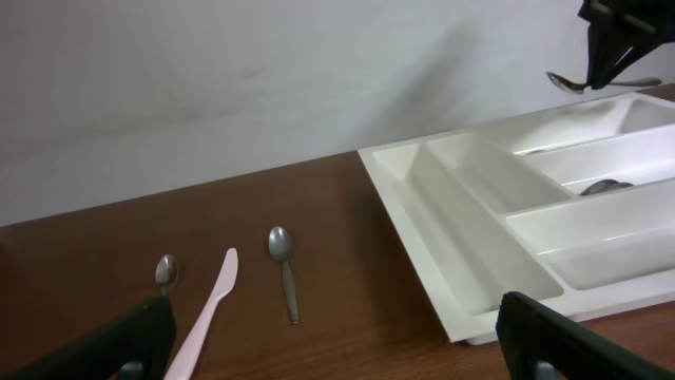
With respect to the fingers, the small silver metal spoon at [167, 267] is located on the left.
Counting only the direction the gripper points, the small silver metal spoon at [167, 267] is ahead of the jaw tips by 24.8 cm.
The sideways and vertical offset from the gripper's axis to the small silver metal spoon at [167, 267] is 20.1 cm left and 18.5 cm down.
